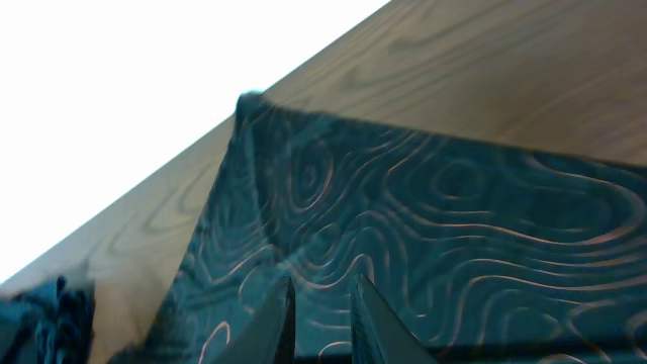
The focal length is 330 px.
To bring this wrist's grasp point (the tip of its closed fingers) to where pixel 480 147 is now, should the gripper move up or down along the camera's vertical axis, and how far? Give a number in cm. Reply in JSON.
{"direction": "up", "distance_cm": 6.7}

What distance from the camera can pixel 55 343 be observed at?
20.62 inches

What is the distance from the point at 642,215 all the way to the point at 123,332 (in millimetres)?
661

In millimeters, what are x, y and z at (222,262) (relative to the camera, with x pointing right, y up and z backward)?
(-135, -113, -452)

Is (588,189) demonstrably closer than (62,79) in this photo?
Yes

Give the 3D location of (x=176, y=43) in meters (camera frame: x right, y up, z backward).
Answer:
(-0.189, 0.179, -0.428)

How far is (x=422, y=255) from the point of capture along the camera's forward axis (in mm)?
314

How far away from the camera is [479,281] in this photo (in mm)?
282

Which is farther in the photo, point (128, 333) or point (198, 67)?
point (128, 333)

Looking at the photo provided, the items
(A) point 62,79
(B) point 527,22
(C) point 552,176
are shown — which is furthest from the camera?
(A) point 62,79

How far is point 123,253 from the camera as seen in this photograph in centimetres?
58.9

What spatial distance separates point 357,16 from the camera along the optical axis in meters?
0.441

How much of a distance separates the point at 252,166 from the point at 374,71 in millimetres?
214

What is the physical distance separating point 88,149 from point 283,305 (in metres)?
0.632

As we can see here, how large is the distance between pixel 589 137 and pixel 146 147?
24.43 inches

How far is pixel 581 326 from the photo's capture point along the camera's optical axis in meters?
0.239

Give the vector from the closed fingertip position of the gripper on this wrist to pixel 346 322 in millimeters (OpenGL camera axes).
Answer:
(27, -110, -240)

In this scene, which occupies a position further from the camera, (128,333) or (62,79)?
(128,333)

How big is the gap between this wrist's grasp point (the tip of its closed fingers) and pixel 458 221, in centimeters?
24.7

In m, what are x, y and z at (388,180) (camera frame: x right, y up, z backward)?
(0.074, 0.000, -0.355)

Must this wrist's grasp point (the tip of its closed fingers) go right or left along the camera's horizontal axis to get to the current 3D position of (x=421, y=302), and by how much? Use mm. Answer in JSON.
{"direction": "right", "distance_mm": 93}

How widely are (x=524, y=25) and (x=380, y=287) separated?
0.298 meters

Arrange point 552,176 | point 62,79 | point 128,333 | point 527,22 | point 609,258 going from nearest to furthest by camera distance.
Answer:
point 609,258
point 552,176
point 527,22
point 62,79
point 128,333

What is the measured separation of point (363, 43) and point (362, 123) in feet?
0.385

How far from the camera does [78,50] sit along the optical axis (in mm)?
414

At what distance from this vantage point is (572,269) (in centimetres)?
25.1

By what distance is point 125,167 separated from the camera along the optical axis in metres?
0.617
